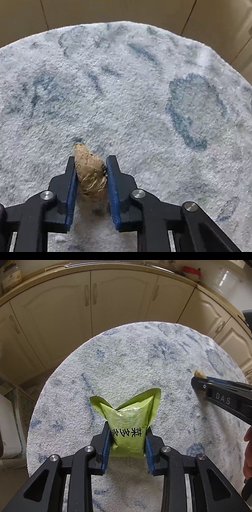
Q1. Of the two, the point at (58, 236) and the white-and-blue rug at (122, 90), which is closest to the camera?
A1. The point at (58, 236) is nearer the lens.

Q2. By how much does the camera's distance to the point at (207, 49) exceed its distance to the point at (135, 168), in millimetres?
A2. 57 mm.

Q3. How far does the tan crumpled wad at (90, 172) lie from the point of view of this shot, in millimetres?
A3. It's 105 mm away.

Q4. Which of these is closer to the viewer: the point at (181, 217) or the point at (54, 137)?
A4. That would be the point at (181, 217).

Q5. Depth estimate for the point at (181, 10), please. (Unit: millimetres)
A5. I'd say 832 mm.

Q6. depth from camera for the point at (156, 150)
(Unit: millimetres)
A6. Maybe 139 mm.

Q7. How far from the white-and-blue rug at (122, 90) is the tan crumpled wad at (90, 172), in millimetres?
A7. Best guess: 78 mm.

